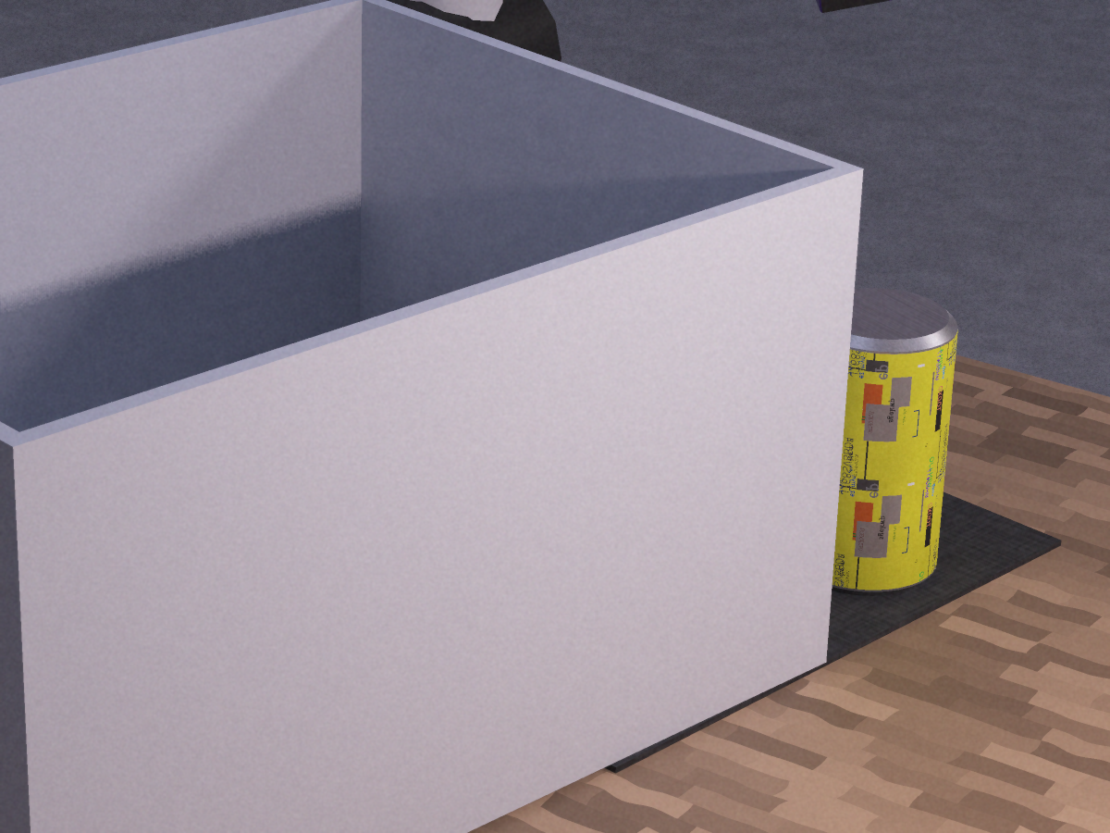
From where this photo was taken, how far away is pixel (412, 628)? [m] 1.13
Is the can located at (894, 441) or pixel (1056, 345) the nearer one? can located at (894, 441)
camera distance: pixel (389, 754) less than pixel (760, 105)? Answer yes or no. yes
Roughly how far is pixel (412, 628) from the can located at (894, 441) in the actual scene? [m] 0.30
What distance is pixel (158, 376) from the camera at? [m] 1.40
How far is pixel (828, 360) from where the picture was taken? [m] 1.25
